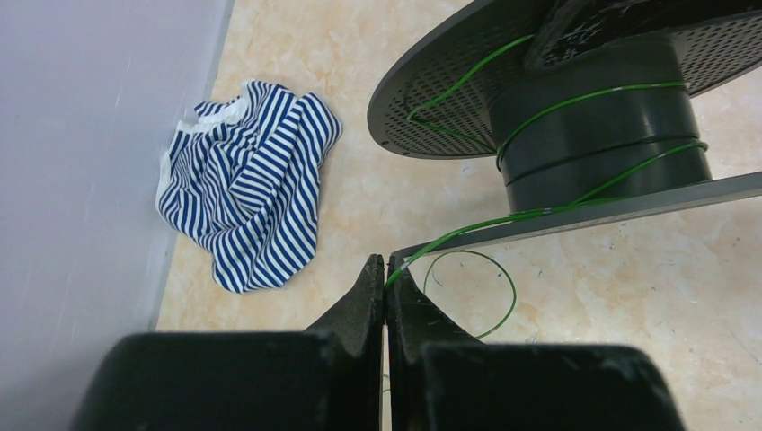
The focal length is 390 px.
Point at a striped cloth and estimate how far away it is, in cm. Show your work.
Pixel: (239, 181)
Edges: (221, 285), (265, 82)
Apparent size = √((265 - 221)² + (285 - 82)²) = 208 px
Real size ≈ 22.9 cm
Distance = focal length · real size / apparent size = 390 · 22.9 / 208 = 42.9 cm
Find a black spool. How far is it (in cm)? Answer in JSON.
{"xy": [606, 132], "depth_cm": 14.3}
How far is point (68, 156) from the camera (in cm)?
40.8
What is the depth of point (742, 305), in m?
0.286
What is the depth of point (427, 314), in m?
0.090
